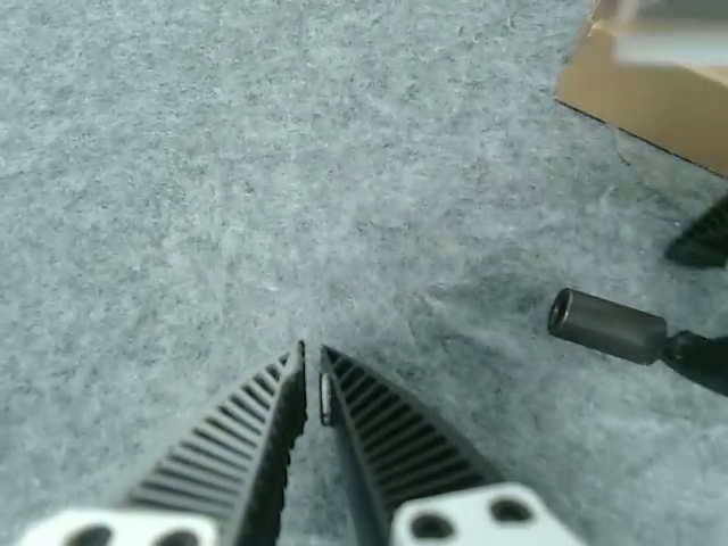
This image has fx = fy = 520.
> Camera-to-spot at pixel x=613, y=32 range?
18.3 centimetres
> Say the depth of the spot at pixel x=206, y=97.
20.3 centimetres
> From this vantage point, how far off is the spot at pixel x=73, y=33?
20.9 centimetres
> depth of the spot at pixel x=424, y=115
20.5 centimetres
> If I'm looking through this camera, how far away is the spot at pixel x=524, y=199?
19.5 centimetres
> Taking depth into account, what's the distance between the spot at pixel x=52, y=156 and the spot at pixel x=206, y=97?
6.0 centimetres
> What depth would a depth sensor at the camera report for the spot at pixel x=290, y=193?
19.1 centimetres
